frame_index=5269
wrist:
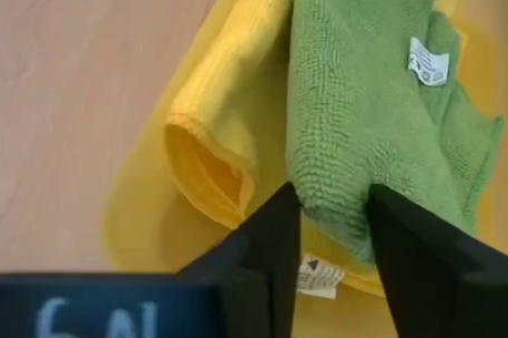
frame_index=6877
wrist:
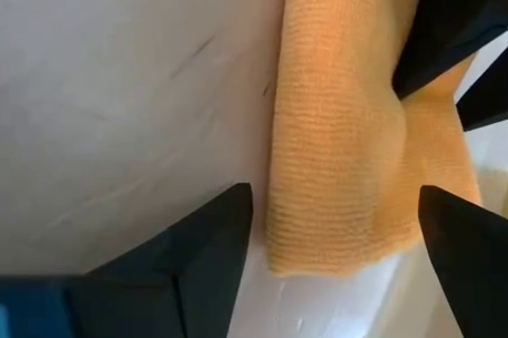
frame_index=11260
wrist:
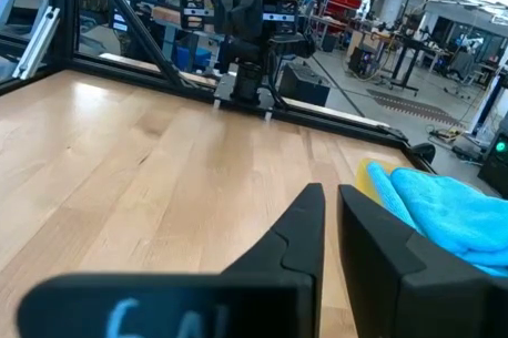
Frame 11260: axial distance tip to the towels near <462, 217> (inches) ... 9
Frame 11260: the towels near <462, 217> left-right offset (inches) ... right by 6
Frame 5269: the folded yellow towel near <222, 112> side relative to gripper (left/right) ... left
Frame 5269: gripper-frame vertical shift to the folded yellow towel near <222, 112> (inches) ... up by 1
